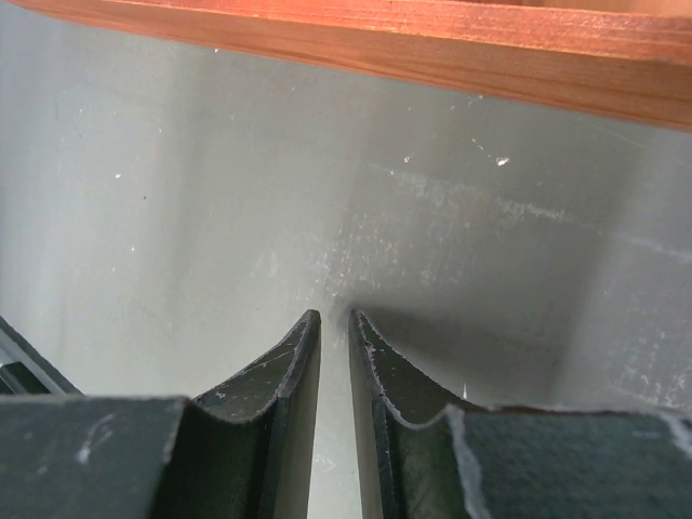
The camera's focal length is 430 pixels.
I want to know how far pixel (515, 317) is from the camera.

about 12.4 cm

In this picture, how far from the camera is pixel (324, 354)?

about 16.2 cm

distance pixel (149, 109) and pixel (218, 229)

about 7.5 cm

